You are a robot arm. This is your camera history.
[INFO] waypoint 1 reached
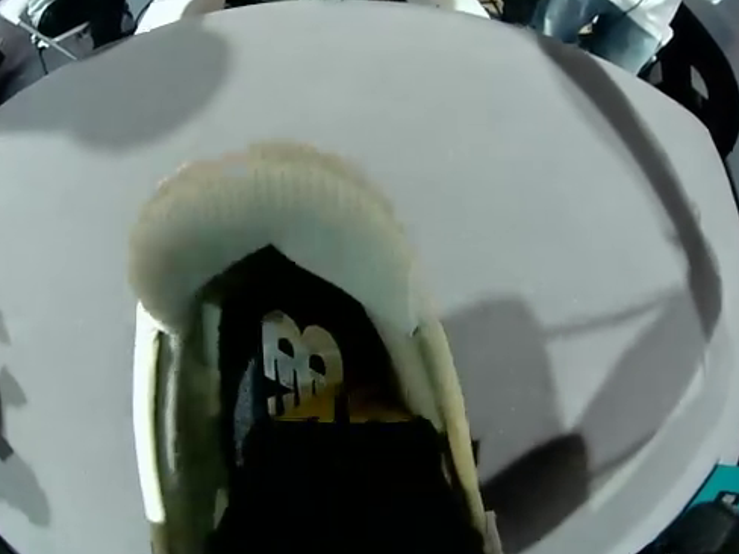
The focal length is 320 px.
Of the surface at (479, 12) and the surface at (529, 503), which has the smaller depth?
The surface at (529, 503)
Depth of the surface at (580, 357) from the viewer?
~6.7 in
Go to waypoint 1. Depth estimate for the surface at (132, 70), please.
~6.3 in
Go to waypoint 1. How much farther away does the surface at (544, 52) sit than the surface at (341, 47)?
~1.6 in
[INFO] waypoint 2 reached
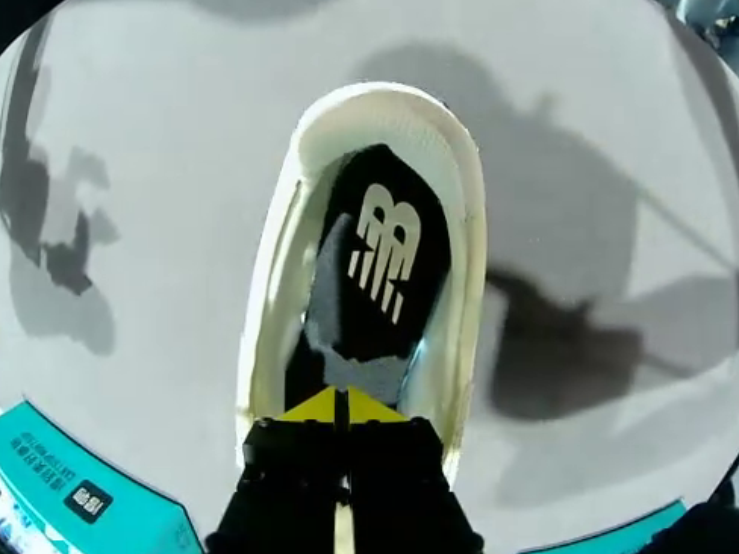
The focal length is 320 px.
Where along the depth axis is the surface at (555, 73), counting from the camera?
~6.0 in
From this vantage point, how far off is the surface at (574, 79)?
~6.0 in
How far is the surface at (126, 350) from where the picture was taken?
~8.4 in
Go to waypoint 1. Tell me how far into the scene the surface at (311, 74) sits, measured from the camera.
~7.0 in
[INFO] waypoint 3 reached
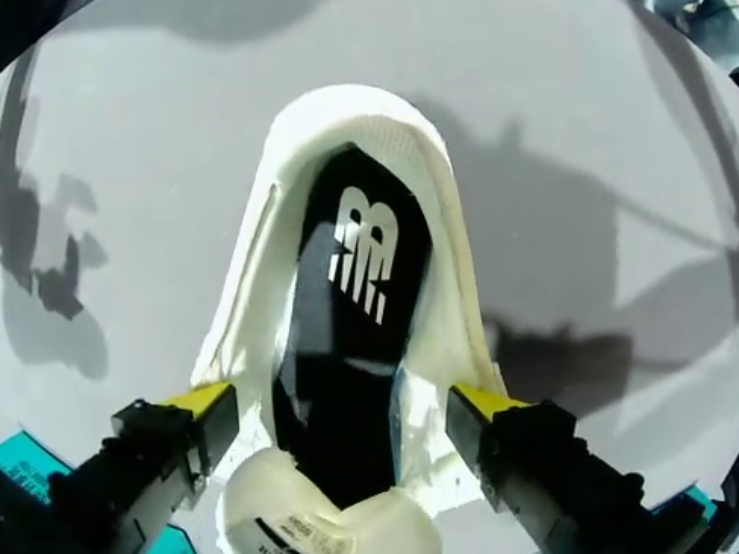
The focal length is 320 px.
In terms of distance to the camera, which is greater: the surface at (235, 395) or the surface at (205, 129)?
The surface at (205, 129)
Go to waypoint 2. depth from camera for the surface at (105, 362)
~8.7 in
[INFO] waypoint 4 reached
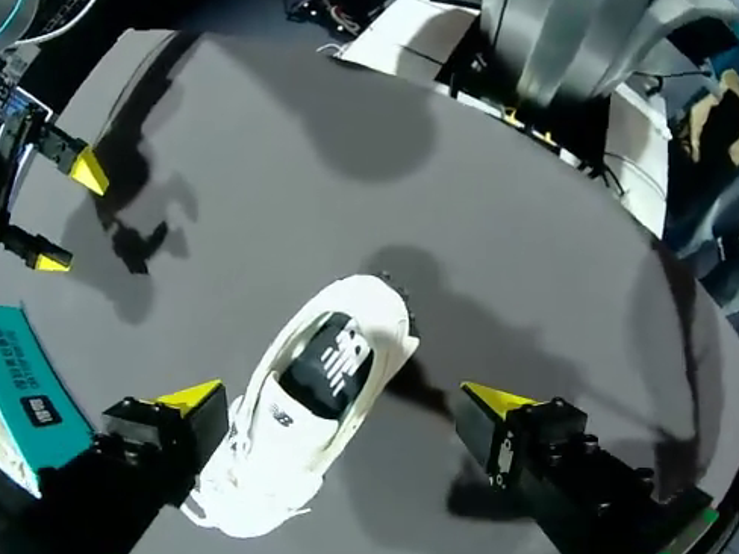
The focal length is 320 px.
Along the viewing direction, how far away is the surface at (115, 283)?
~12.4 in
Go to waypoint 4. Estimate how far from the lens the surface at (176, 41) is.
~15.0 in
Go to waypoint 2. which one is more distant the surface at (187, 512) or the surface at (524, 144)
The surface at (187, 512)
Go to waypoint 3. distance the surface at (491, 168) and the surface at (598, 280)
~4.4 in
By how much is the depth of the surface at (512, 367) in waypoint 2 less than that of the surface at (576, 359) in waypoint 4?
3.0 in
